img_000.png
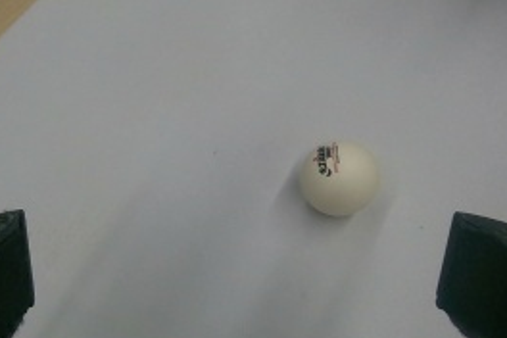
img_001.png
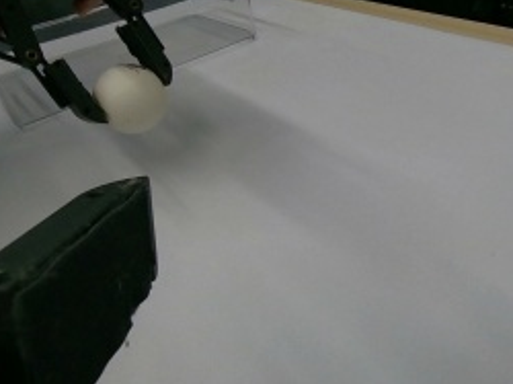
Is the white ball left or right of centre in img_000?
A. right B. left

A. right

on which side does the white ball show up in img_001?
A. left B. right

A. left

